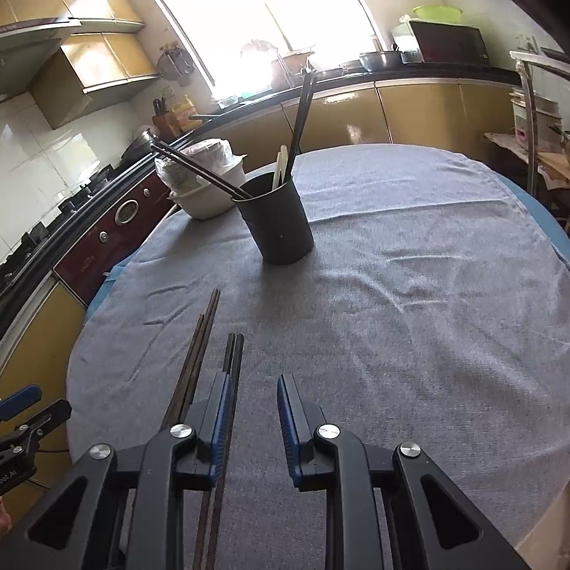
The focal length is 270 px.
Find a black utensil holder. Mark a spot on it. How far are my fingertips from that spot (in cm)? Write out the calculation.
Where the fingertips would meet: pixel (253, 383), depth ≈ 12.9 cm
Black utensil holder: pixel (274, 216), depth ≈ 29.8 cm
Ahead = object depth - fingertip depth = 29.8 - 12.9 = 16.9 cm
Right of the fingertips ≈ 2.6 cm
Down from the fingertips ≈ -14.3 cm
Straight-line distance = √(ahead² + right² + down²) = √(16.9² + 2.6² + (-14.3)²) = 22.3 cm
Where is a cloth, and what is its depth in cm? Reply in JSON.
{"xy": [432, 319], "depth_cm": 20.7}
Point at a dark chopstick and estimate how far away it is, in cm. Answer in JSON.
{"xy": [237, 194], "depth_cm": 31.6}
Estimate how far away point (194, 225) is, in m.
0.585
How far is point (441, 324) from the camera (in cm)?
19.9
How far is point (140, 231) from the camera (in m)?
0.738
